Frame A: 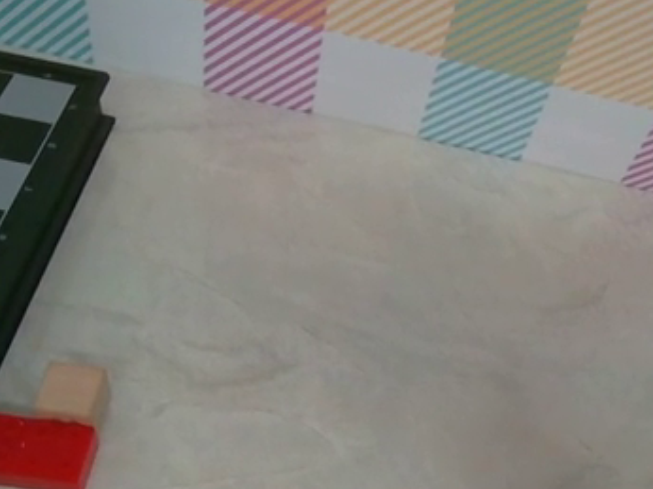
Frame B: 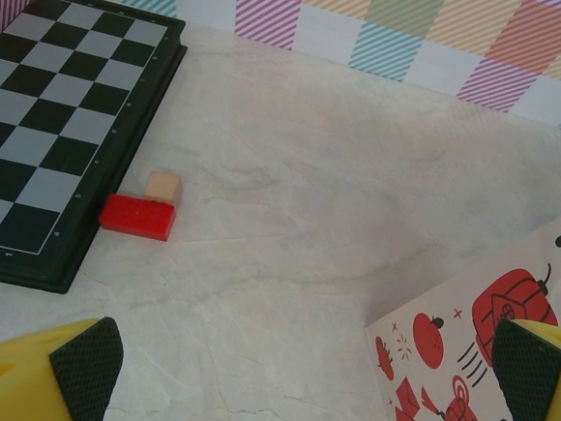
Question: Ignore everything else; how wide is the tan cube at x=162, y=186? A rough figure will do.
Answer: 3 centimetres

